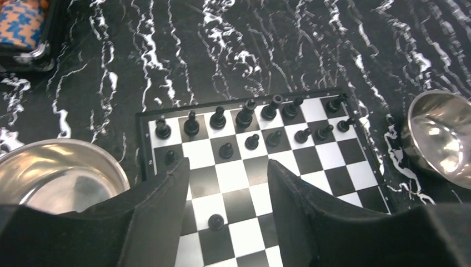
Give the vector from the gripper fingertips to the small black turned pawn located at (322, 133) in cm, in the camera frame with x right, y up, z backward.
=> (11.6, 2.1, -14.8)
